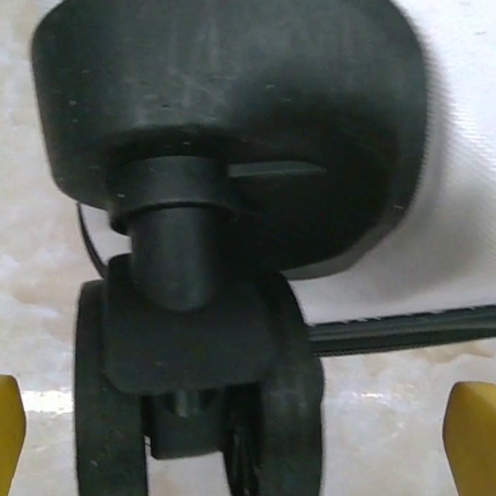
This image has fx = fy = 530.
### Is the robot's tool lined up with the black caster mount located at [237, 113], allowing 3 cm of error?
no

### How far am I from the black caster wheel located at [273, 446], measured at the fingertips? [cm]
1.6

